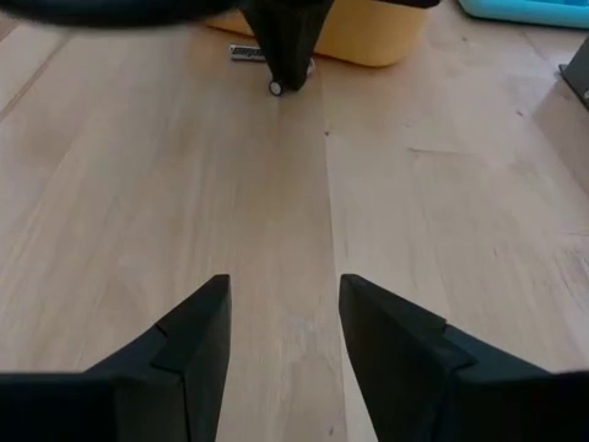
(1) Relative to the hand, does the yellow tray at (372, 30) fall on the left or right?
Solution: Right.
(2) Please tell me how far I should go up or down in the gripper's own frame to center on the yellow tray.
Solution: Up by 8.2 cm.
(3) How far ahead of the fingertips is the yellow tray, measured along the gripper's pointing direction?
Solution: 18.5 cm.
